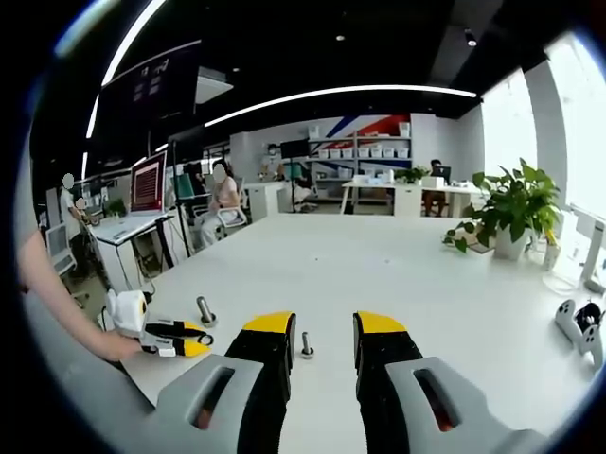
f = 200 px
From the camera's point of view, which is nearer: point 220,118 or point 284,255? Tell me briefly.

Of point 220,118 and point 284,255, the shallower in depth is point 284,255.

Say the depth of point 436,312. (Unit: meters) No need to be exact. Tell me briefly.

Point 436,312 sits 0.3 metres from the camera.

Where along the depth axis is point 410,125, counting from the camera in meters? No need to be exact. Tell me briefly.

Looking through the camera, point 410,125 is about 4.4 metres away.

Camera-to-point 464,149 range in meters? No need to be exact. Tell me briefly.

The camera sees point 464,149 at a depth of 3.8 metres.

